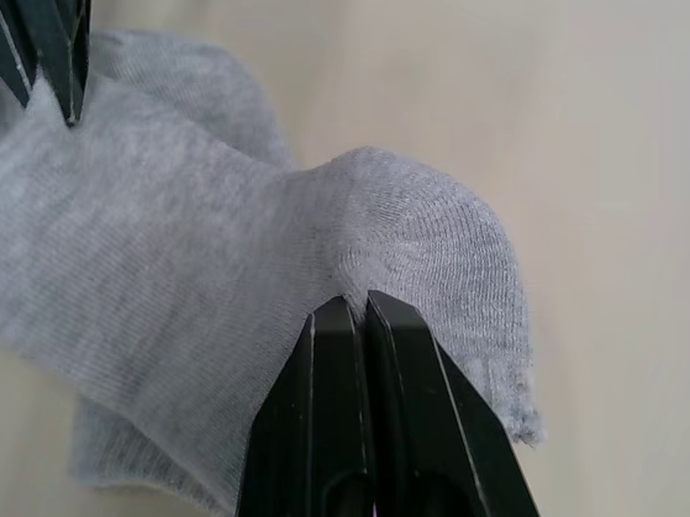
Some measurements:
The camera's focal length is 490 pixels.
Please identify which of the spot at pixel (x=346, y=376) and the spot at pixel (x=457, y=354) is nearest the camera.
The spot at pixel (x=346, y=376).

What's the distance to the spot at pixel (x=106, y=463) from the camera position? No need to be exact.
~4 in.

I'm trying to tell which is farther from the camera, the spot at pixel (x=195, y=316) or the spot at pixel (x=153, y=53).
The spot at pixel (x=153, y=53).

From the camera's point of view, is the spot at pixel (x=328, y=177) more than 10 in away?
No.

Estimate the distance from the camera to the spot at pixel (x=490, y=248). No need to be exact.
~4 in.

